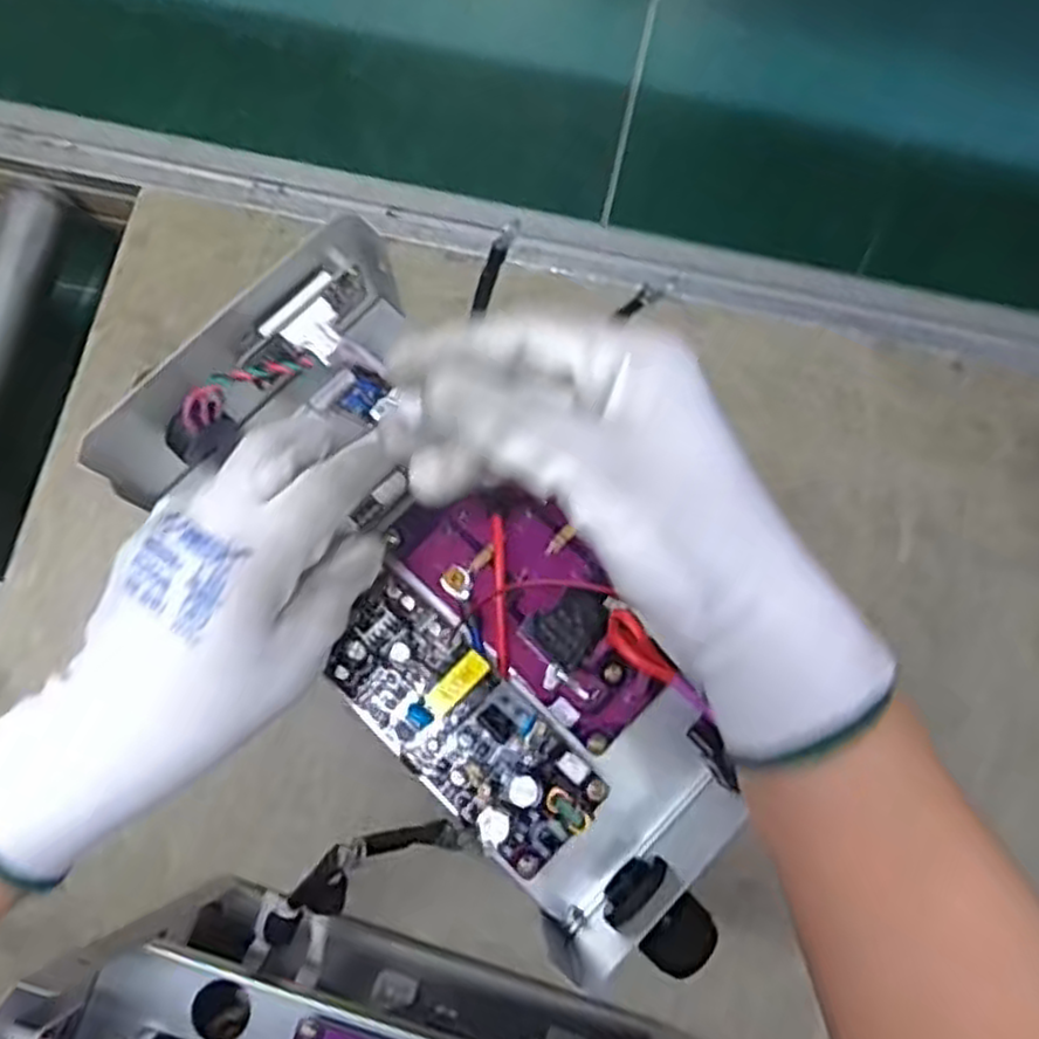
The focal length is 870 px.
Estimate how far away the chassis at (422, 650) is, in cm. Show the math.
Edges: (156, 365), (711, 954)
Actual size ≈ 33.6 cm
Apparent size = √((711 - 156)² + (954 - 365)²) = 809 px
Depth = focal length · actual size / apparent size = 870 · 33.6 / 809 = 36.1 cm
